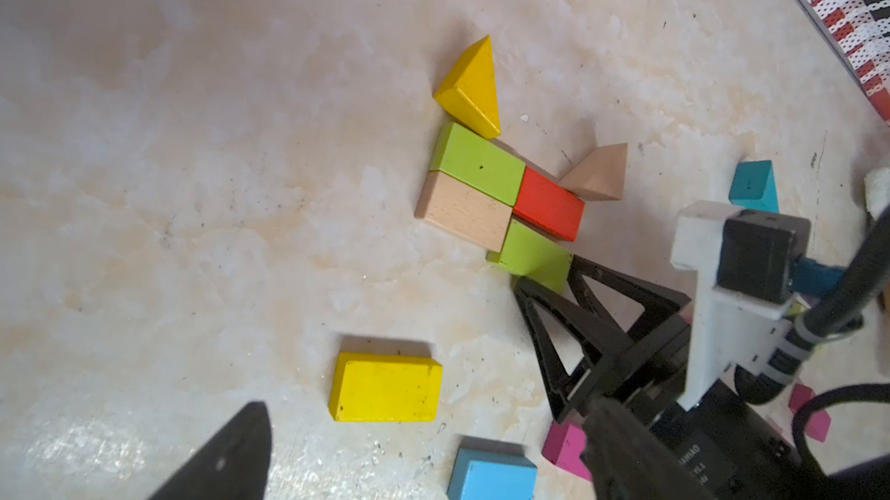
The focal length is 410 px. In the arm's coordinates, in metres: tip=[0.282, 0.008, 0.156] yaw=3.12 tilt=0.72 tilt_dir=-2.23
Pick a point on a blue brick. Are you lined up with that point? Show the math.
Blue brick: at (493, 480)
Going straight down, the gripper lands at: (305, 314)
Gap right in the image ~ 0.116 m
Gap up in the image ~ -0.105 m
Image right, in the arm's axes = (cos(yaw), sin(yaw)) = (cos(3.12), sin(3.12)) = (-1.000, 0.022)
Image up, in the arm's axes = (-sin(yaw), cos(yaw)) = (-0.022, -1.000)
Move = gap right * image right + gap up * image up = 0.116 * (-1.000, 0.022) + (-0.105) * (-0.022, -1.000) = (-0.114, 0.108) m
Target = tip + move = (0.282, 0.008) + (-0.114, 0.108) = (0.168, 0.116) m
Length of the move = sqrt((-0.114)**2 + 0.108**2) = 0.157 m
Lined up (within 0.02 m)? 0.157 >= 0.02, so no
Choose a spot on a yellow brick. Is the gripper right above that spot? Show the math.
Yellow brick: at (383, 388)
Going straight down, the gripper lands at: (305, 314)
Gap right in the image ~ 0.040 m
Gap up in the image ~ -0.039 m
Image right, in the arm's axes = (cos(yaw), sin(yaw)) = (cos(3.12), sin(3.12)) = (-1.000, 0.022)
Image up, in the arm's axes = (-sin(yaw), cos(yaw)) = (-0.022, -1.000)
Move = gap right * image right + gap up * image up = 0.040 * (-1.000, 0.022) + (-0.039) * (-0.022, -1.000) = (-0.039, 0.040) m
Target = tip + move = (0.282, 0.008) + (-0.039, 0.040) = (0.243, 0.048) m
Length of the move = sqrt((-0.039)**2 + 0.040**2) = 0.056 m
Lined up (within 0.02 m)? 0.056 >= 0.02, so no
